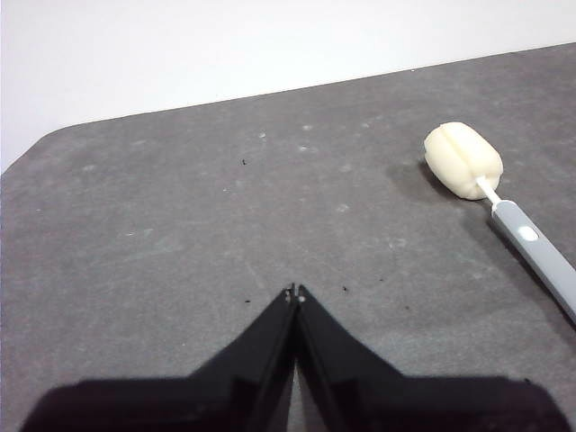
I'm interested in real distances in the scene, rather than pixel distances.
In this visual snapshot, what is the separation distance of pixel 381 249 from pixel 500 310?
3.89 inches

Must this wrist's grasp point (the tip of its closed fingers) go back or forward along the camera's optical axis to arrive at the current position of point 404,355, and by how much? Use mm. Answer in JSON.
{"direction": "forward", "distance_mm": 116}

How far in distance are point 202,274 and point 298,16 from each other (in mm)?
514

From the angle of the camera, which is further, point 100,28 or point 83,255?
point 100,28

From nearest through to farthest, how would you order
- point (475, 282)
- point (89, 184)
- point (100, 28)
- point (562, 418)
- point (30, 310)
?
1. point (562, 418)
2. point (475, 282)
3. point (30, 310)
4. point (89, 184)
5. point (100, 28)

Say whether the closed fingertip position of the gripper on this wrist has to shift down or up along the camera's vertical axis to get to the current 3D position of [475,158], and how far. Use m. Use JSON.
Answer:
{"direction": "up", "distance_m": 0.078}

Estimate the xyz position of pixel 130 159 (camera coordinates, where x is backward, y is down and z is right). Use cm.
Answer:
(-56.6, -7.9, -22.7)

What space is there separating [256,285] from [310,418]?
223mm

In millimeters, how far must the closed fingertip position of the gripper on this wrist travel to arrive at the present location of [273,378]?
45

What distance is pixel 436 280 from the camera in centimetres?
29.8

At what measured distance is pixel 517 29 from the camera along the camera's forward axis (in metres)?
0.739

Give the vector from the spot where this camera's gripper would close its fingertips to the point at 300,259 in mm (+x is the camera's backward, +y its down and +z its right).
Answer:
(-205, 9, 5)

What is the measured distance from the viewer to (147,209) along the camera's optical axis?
443 millimetres

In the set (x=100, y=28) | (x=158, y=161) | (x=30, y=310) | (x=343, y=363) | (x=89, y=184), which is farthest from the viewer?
(x=100, y=28)

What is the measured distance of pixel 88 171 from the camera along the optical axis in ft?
1.806

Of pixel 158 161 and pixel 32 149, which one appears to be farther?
pixel 32 149

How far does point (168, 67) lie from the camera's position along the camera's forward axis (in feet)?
2.266

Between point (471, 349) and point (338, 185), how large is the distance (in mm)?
226

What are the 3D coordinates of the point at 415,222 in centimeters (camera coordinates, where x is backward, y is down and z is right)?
(-36.1, 0.5, 10.6)

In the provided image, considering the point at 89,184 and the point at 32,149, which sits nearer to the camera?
the point at 89,184

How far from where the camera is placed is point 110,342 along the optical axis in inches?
11.35

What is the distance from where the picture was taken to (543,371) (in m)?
0.229

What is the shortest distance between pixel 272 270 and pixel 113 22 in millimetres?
538

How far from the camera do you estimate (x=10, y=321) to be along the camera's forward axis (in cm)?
31.9

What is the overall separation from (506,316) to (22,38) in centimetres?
75.6

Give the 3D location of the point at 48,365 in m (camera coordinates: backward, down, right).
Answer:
(-0.278, 0.101, -0.167)

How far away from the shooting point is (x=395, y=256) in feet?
1.071
